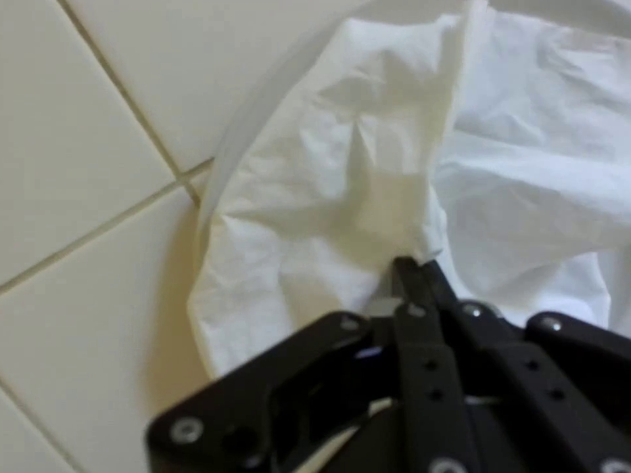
[INFO] far object the spot at [510, 67] vs the spot at [303, 364]: The spot at [510, 67].
[INFO] range to the tissue seen at [355, 171]: 6.6 in.
[INFO] estimated 3D distance, the spot at [496, 277] to the tissue seen at [355, 171]: 2.6 in.
[INFO] camera distance difference the spot at [496, 277] vs the spot at [524, 353]: 3.0 in.
[INFO] range to the spot at [529, 69]: 6.5 in.
[INFO] Euclidean distance the spot at [325, 200] to the spot at [529, 69]: 3.3 in.
[INFO] estimated depth of the spot at [325, 200]: 6.8 in.
[INFO] depth at the spot at [611, 108]: 6.6 in.
